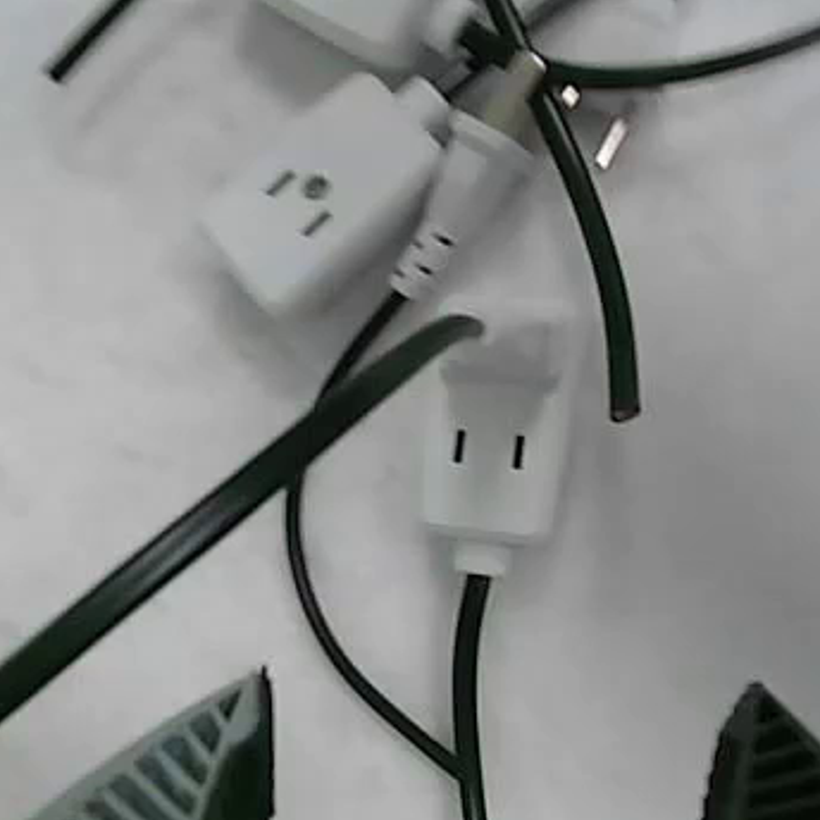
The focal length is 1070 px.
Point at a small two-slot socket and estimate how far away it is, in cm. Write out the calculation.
Position in the image: (499, 430)
Opposite edges: (425, 431), (566, 431)
Span in the image = 566 - 425 = 141 px
Real span ≈ 3.0 cm
Depth = focal length × real span / span in the image = 1070 × 3.0 / 141 = 22.8 cm
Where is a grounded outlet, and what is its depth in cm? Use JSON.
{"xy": [322, 191], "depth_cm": 22.6}
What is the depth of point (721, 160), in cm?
22.4
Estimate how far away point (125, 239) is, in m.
0.256
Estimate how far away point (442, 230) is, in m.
0.226
